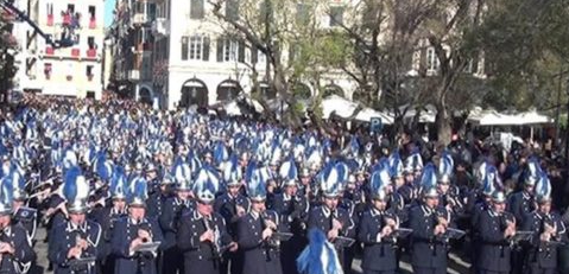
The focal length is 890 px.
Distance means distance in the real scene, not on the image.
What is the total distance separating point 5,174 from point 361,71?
25.8m

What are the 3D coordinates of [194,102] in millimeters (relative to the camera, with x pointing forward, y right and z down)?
(63902, -6514, -2484)

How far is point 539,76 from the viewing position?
2928 cm

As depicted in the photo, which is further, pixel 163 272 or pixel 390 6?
pixel 390 6

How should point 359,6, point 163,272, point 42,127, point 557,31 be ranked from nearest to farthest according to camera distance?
point 163,272 → point 557,31 → point 42,127 → point 359,6

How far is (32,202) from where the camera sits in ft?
51.4

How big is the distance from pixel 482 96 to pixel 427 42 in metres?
3.42

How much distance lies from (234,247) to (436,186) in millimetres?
3163

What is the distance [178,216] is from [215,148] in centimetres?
947

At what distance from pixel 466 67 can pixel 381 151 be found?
8.35m

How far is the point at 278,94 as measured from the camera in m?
36.7

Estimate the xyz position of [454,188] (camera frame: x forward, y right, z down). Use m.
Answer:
(16.37, 3.11, 0.94)

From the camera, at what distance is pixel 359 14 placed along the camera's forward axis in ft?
113

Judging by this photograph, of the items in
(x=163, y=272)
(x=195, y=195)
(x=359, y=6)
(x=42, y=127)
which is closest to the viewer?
(x=195, y=195)

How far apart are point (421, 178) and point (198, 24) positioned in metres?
49.5

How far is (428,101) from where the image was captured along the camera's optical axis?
32942 millimetres

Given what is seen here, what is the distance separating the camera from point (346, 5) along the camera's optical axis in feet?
117

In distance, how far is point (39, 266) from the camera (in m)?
14.3

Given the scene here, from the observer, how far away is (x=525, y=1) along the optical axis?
21239mm

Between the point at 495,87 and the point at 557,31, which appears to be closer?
the point at 557,31

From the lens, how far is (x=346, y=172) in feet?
44.1

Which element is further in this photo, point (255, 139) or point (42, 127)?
point (42, 127)

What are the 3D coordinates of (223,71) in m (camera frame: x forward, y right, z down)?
(63.15, -4.31, -4.65)
